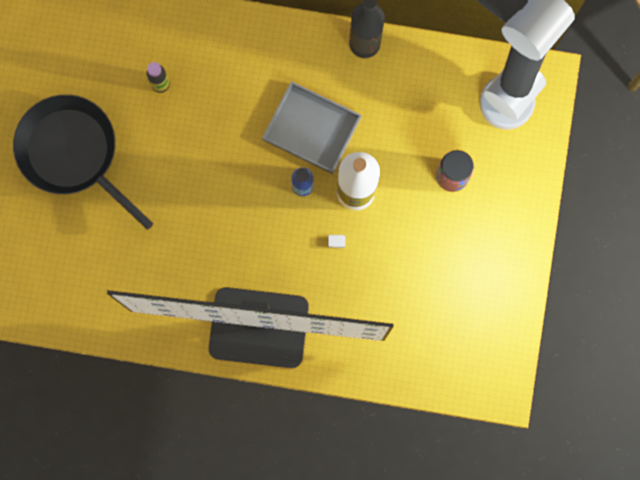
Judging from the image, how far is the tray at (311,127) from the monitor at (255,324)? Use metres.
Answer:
0.51
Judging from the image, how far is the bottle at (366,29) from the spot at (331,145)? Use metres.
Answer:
0.31
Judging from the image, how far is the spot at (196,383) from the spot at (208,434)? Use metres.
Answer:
0.15
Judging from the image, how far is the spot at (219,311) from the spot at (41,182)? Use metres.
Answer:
0.64
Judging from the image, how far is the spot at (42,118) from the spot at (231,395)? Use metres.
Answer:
1.11
